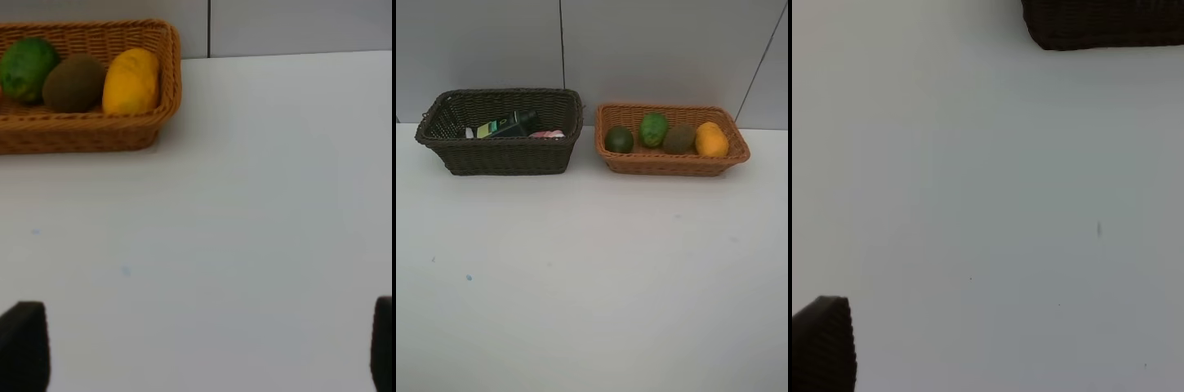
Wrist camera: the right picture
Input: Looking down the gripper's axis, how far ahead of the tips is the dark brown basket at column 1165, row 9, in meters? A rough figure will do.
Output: 0.42 m
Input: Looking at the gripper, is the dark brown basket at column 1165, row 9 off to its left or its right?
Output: Right
